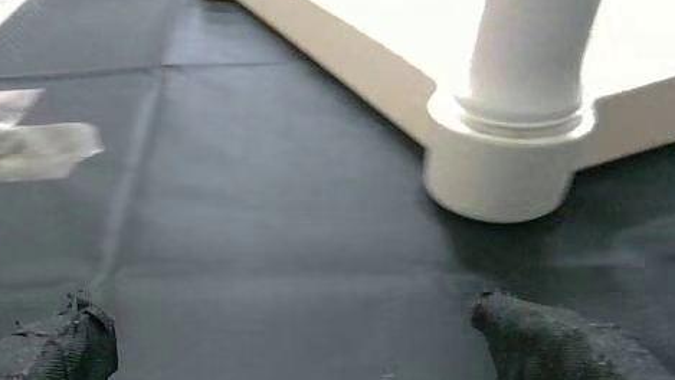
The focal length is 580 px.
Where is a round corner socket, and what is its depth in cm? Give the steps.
Pixel: (504, 174)
Edges: (426, 153), (575, 167)
Apparent span = sqrt((575 - 426)^2 + (167 - 153)^2) = 150 px
Actual span: about 5.4 cm
Depth = focal length * actual span / apparent span = 580 * 5.4 / 150 = 20.9 cm
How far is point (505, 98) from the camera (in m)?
0.203
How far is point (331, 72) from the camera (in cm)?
34.3
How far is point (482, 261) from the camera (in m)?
0.205
